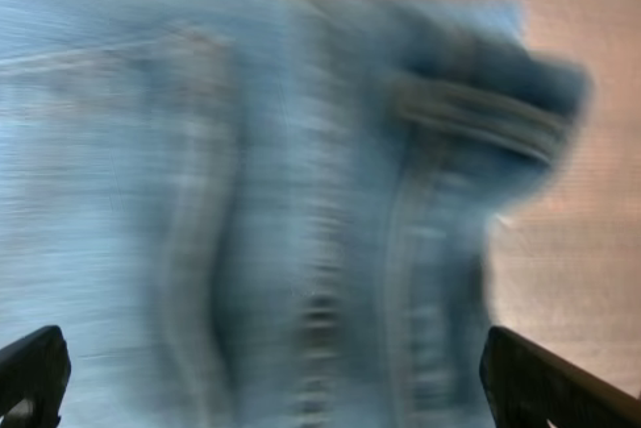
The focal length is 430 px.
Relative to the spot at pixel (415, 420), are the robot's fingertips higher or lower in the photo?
higher

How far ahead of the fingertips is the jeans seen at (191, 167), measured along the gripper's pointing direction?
approx. 3.7 inches

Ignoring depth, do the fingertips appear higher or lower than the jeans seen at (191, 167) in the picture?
lower

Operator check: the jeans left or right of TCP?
left

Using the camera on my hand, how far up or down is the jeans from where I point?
0.2 inches up

